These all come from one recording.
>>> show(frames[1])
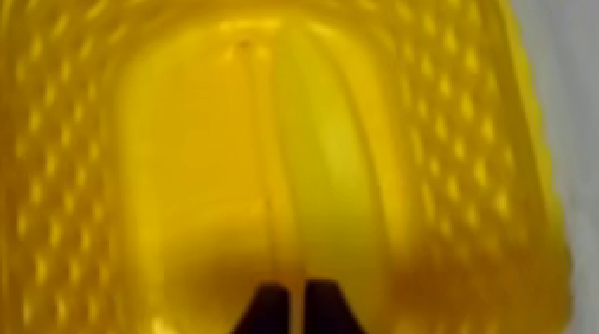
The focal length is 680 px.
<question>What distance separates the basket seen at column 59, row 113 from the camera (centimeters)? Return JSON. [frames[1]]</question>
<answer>{"estimate_cm": 25.8}</answer>
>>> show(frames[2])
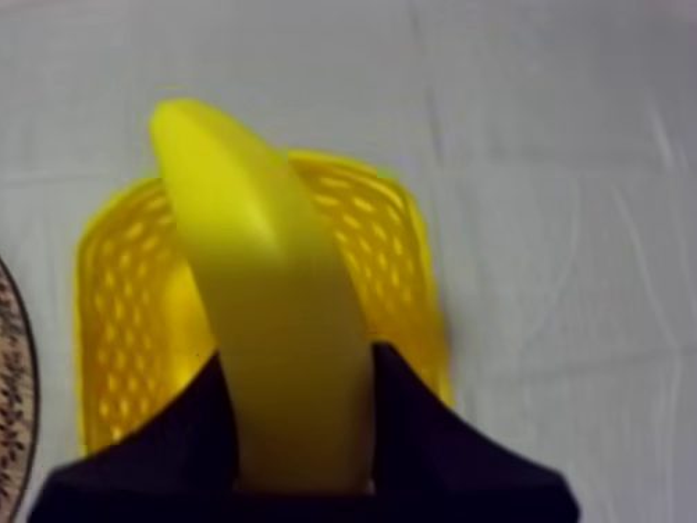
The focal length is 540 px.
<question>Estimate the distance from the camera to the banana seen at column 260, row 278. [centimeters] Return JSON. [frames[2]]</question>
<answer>{"estimate_cm": 10.7}</answer>
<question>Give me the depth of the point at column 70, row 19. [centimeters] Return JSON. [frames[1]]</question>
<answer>{"estimate_cm": 26.3}</answer>
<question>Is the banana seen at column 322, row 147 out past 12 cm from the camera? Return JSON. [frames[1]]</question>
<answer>{"estimate": true}</answer>
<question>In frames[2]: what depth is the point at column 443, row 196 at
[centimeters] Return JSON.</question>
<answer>{"estimate_cm": 39.8}</answer>
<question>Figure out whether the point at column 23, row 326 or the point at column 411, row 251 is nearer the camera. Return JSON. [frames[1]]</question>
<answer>{"estimate": "point at column 23, row 326"}</answer>
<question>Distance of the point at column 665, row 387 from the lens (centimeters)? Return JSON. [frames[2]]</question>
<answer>{"estimate_cm": 37.6}</answer>
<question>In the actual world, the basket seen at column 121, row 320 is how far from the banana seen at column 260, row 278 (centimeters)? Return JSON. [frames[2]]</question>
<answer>{"estimate_cm": 21.4}</answer>
